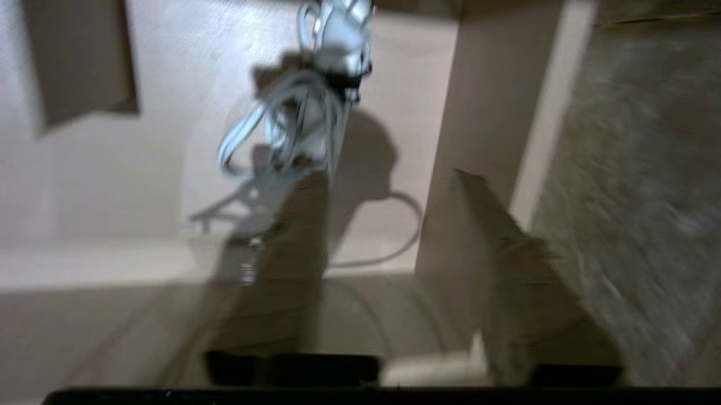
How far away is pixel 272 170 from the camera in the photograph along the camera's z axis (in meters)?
0.285

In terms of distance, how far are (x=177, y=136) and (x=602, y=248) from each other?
32.9 cm

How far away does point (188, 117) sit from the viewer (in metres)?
0.271

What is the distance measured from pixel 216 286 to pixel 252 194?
0.091 meters

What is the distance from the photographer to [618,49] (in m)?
0.235

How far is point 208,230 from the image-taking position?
307 mm

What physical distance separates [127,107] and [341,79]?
0.498ft

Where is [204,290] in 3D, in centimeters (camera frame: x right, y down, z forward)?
(-13.6, 7.5, 31.4)

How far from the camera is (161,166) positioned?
28.1 cm

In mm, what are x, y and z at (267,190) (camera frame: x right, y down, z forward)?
(-77, -10, 297)

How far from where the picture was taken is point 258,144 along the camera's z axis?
28.0 centimetres

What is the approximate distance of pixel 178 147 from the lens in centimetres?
27.7

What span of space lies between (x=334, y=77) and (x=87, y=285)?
0.273 m

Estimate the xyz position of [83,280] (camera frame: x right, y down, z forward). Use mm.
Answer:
(-236, 66, 307)

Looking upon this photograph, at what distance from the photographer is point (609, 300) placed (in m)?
0.270

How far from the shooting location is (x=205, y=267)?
1.037 feet

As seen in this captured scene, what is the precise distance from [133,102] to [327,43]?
143 millimetres

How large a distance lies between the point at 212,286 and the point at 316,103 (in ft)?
0.602
